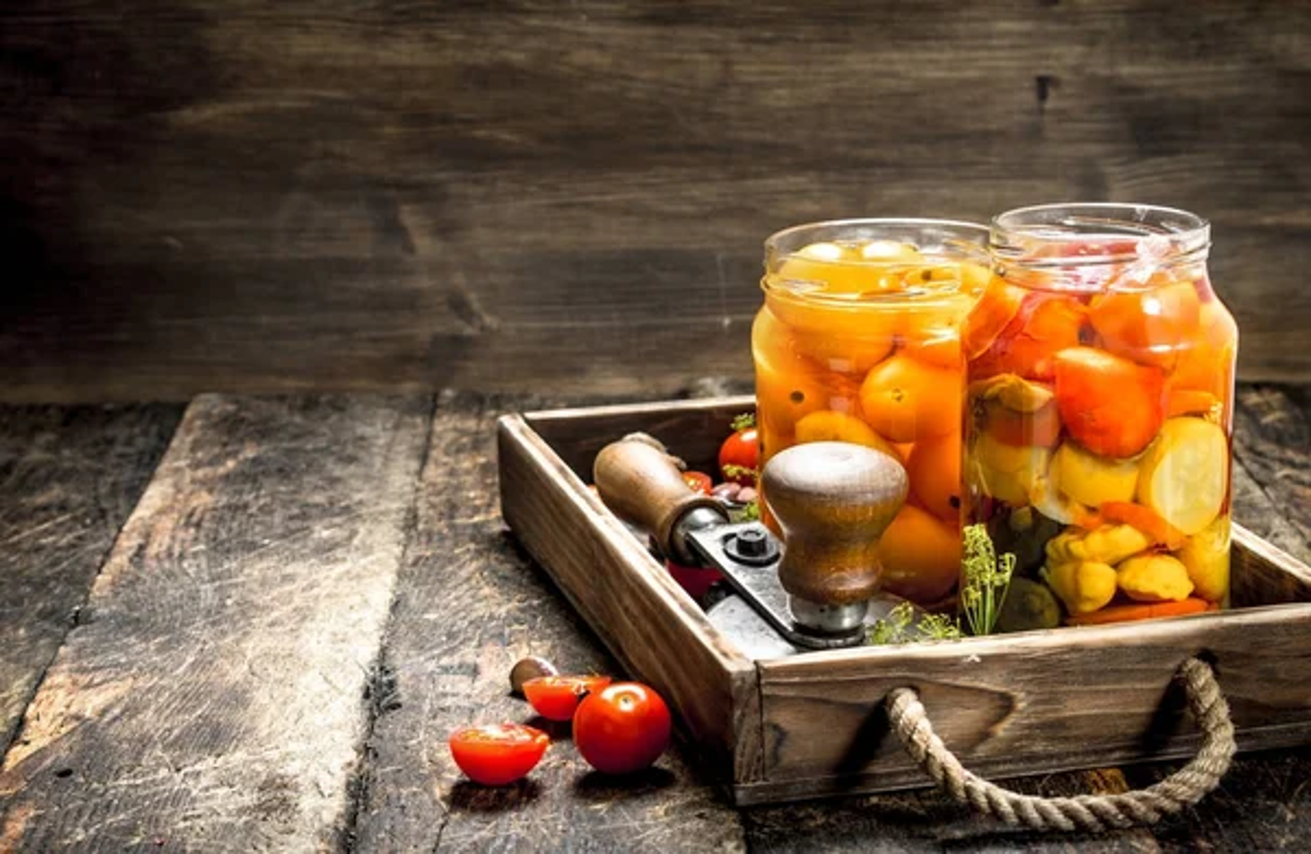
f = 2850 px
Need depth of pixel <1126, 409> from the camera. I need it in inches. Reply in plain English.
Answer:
Its depth is about 44.9 inches.
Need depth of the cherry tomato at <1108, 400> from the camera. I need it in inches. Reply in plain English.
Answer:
Its depth is about 44.9 inches.
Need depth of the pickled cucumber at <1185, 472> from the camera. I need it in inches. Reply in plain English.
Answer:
Its depth is about 45.4 inches.
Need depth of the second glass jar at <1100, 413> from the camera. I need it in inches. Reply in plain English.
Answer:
Its depth is about 45.0 inches.
